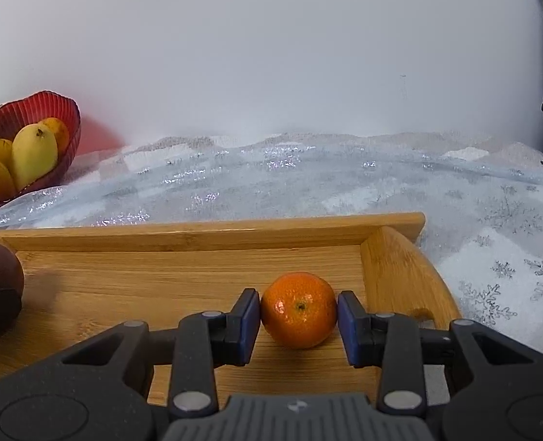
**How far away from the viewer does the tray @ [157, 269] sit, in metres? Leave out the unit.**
0.234

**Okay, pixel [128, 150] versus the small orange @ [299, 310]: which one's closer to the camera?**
small orange @ [299, 310]

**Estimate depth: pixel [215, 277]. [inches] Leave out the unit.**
8.7

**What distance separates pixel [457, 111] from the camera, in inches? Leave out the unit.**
18.6

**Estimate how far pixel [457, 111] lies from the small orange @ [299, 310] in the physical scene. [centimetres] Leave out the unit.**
47.4

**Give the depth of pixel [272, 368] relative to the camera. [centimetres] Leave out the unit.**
16.3

